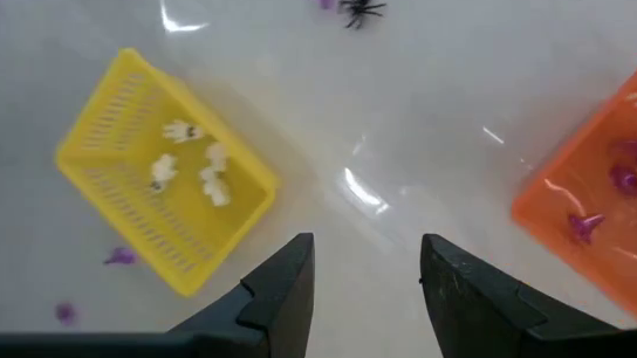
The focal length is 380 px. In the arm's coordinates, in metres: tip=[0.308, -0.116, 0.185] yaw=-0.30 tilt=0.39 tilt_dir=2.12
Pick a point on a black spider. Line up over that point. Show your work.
Black spider: at (355, 1)
Going straight down, the gripper lands at: (428, 190)
Error right in the picture ≈ -0.054 m
Error up in the picture ≈ 0.137 m
Picture right, in the arm's axes = (cos(yaw), sin(yaw)) = (cos(-0.30), sin(-0.30)) = (0.955, -0.296)
Picture up, in the arm's axes = (-sin(yaw), cos(yaw)) = (0.296, 0.955)
Move = error right × picture right + error up × picture up = -0.054 × (0.955, -0.296) + 0.137 × (0.296, 0.955) = (-0.011, 0.147) m
Goal = tip + move = (0.308, -0.116) + (-0.011, 0.147) = (0.297, 0.031) m
Distance to move = √((-0.011)² + 0.147²) = 0.147 m
Lined up already (within 0.02 m)? 0.147 ≥ 0.02, so no
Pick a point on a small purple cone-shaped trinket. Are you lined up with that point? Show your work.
Small purple cone-shaped trinket: at (583, 226)
Going straight down, the gripper lands at: (428, 190)
Error right in the picture ≈ 0.104 m
Error up in the picture ≈ -0.021 m
Picture right, in the arm's axes = (cos(yaw), sin(yaw)) = (cos(-0.30), sin(-0.30)) = (0.955, -0.296)
Picture up, in the arm's axes = (-sin(yaw), cos(yaw)) = (0.296, 0.955)
Move = error right × picture right + error up × picture up = 0.104 × (0.955, -0.296) + (-0.021) × (0.296, 0.955) = (0.093, -0.051) m
Goal = tip + move = (0.308, -0.116) + (0.093, -0.051) = (0.401, -0.167) m
Distance to move = √(0.093² + (-0.051)²) = 0.106 m
Lined up (within 0.02 m)? 0.106 ≥ 0.02, so no
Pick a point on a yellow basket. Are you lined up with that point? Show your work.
Yellow basket: at (183, 233)
Going straight down, the gripper lands at: (428, 190)
Error right in the picture ≈ -0.198 m
Error up in the picture ≈ -0.039 m
Picture right, in the arm's axes = (cos(yaw), sin(yaw)) = (cos(-0.30), sin(-0.30)) = (0.955, -0.296)
Picture up, in the arm's axes = (-sin(yaw), cos(yaw)) = (0.296, 0.955)
Move = error right × picture right + error up × picture up = -0.198 × (0.955, -0.296) + (-0.039) × (0.296, 0.955) = (-0.201, 0.021) m
Goal = tip + move = (0.308, -0.116) + (-0.201, 0.021) = (0.107, -0.095) m
Distance to move = √((-0.201)² + 0.021²) = 0.202 m
Lined up (within 0.02 m)? 0.202 ≥ 0.02, so no
